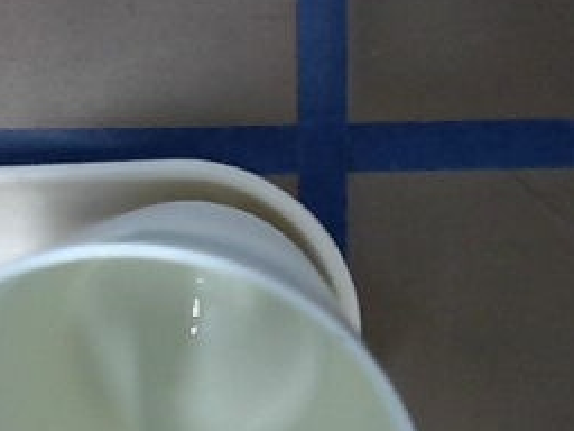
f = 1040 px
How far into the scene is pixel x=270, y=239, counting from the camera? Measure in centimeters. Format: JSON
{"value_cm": 19.8}
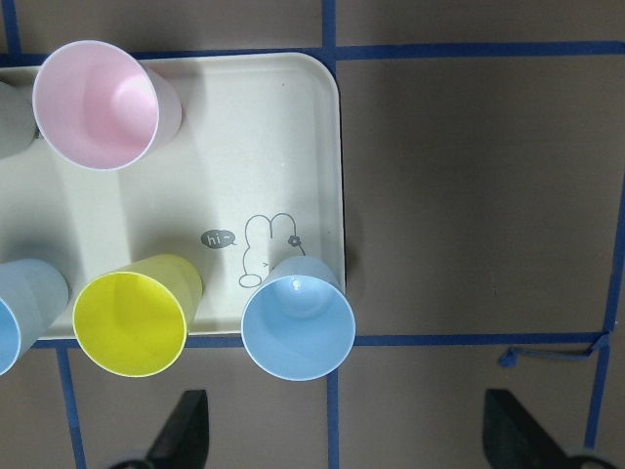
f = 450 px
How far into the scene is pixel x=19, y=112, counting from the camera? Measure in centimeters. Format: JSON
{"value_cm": 33.1}
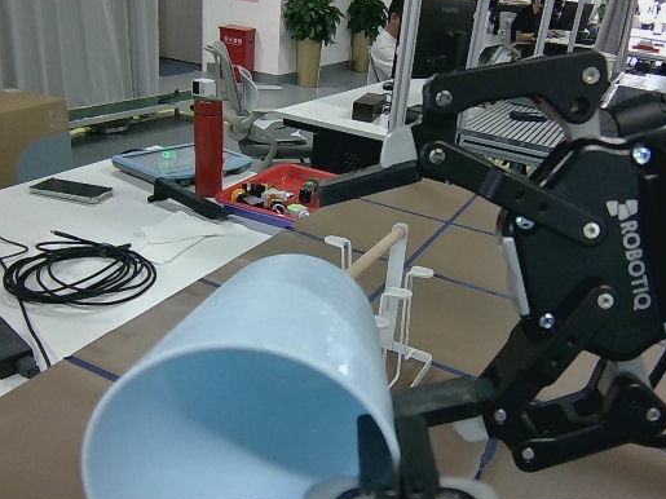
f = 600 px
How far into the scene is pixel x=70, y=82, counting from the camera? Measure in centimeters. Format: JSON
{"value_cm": 395.1}
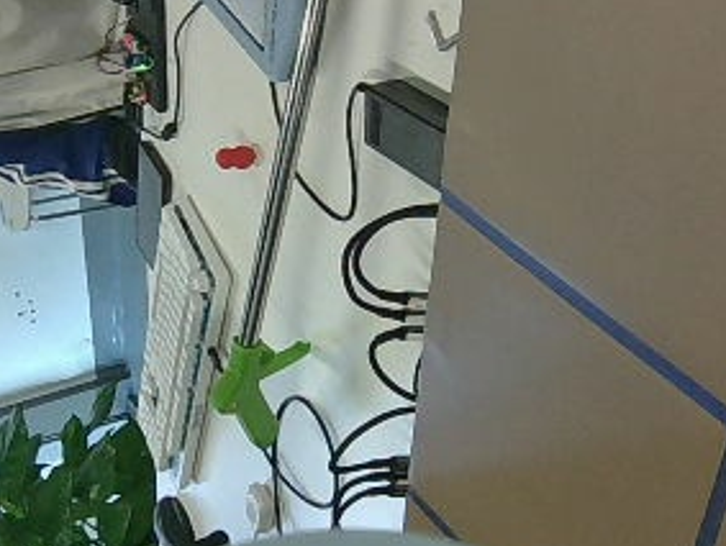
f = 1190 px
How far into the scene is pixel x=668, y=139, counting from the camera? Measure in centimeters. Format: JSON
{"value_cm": 55.1}
